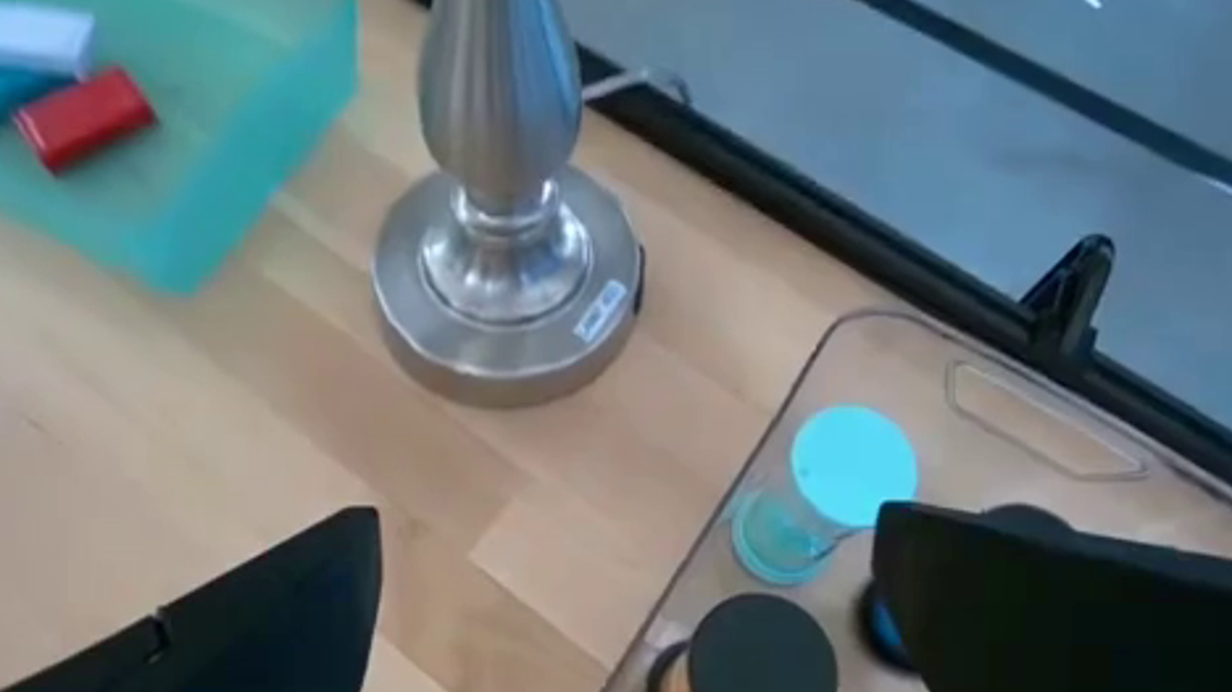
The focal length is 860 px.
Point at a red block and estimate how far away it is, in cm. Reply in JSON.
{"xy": [82, 122], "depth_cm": 44.6}
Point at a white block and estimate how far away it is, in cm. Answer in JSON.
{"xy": [19, 35], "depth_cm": 44.8}
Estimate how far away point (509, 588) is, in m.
0.374
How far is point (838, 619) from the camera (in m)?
0.372
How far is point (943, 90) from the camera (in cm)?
162.9
